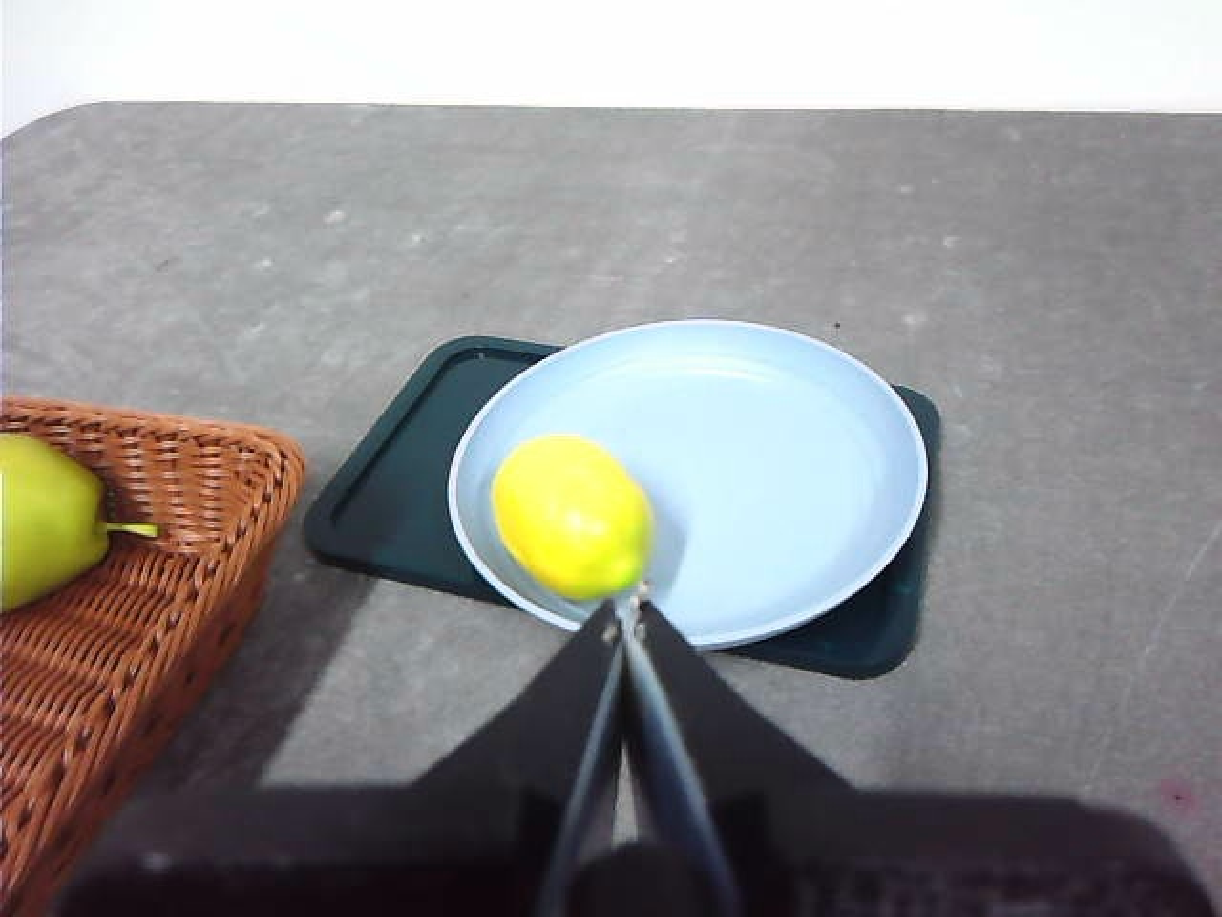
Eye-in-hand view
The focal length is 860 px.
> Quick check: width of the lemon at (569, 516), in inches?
2.7 in
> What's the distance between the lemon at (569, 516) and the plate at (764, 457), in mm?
117 mm
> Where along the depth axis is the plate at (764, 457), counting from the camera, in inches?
15.2 in
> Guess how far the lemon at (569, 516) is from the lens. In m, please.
0.306 m
